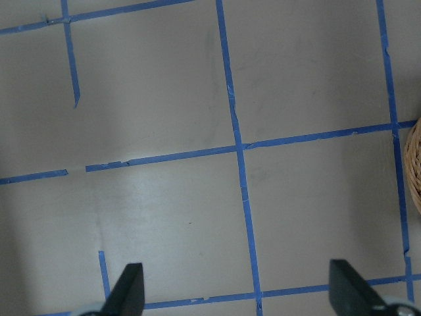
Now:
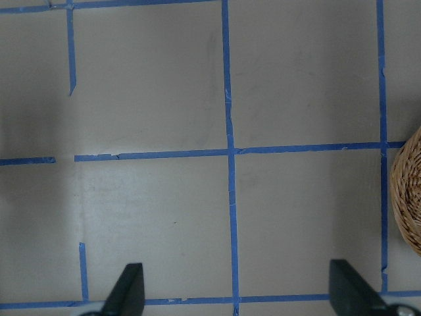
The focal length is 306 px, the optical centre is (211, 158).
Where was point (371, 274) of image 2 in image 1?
[393, 258]
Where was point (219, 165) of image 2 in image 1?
[228, 162]
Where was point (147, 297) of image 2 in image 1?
[169, 299]
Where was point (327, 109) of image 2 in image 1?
[332, 95]
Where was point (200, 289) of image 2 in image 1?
[221, 287]
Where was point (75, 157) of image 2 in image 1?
[87, 167]
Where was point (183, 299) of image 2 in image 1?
[205, 299]
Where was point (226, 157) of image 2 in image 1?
[235, 153]
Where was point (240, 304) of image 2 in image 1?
[262, 299]
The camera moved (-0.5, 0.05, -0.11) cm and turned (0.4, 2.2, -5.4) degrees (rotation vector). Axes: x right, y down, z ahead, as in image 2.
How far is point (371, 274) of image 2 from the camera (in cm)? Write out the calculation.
In image 1: (393, 258)
Lens distortion: small
Corrected for the turn = (393, 258) rotated by (-0.4, -2.2, 5.4) degrees = (368, 274)
Parallax in x = 368 - 371 = -3 px, too small to triangulate
Estimated depth ≈ 48.3 cm
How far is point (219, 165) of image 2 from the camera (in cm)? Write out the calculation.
In image 1: (228, 162)
Lens distortion: small
Corrected for the turn = (228, 162) rotated by (-0.4, -2.2, 5.4) degrees = (216, 165)
Parallax in x = 216 - 219 = -3 px, too small to triangulate
Estimated depth ≈ 48.0 cm
